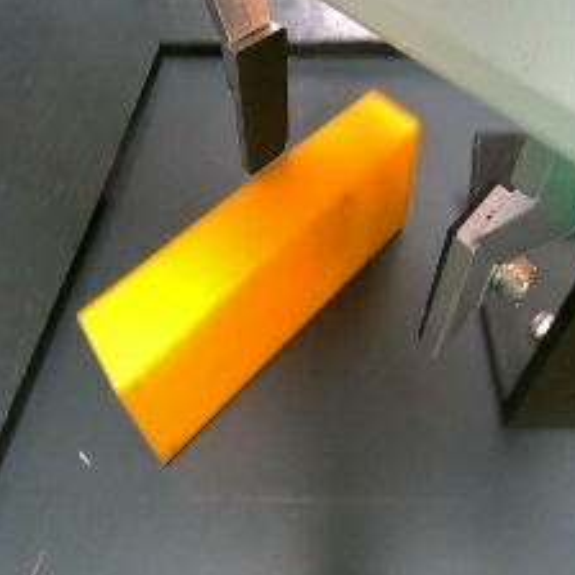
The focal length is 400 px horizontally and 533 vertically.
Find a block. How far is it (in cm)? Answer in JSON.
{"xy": [175, 340], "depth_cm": 13.2}
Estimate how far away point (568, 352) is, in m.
0.133
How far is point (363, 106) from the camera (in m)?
0.190
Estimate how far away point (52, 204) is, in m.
0.204
